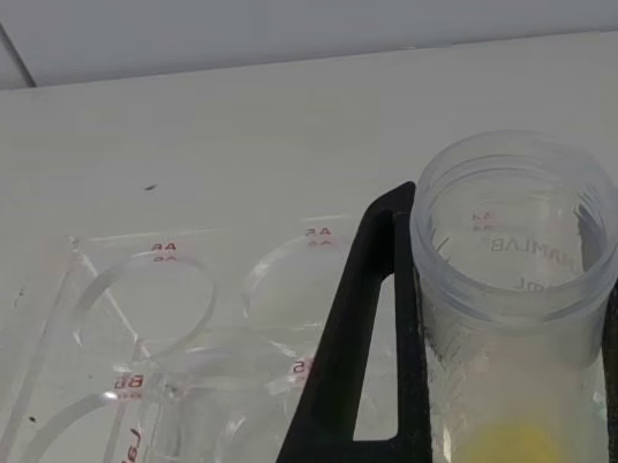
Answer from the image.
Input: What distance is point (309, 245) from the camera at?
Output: 10.9 inches
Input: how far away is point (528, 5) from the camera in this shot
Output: 12.9 inches
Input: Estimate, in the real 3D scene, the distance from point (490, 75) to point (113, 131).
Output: 6.6 inches
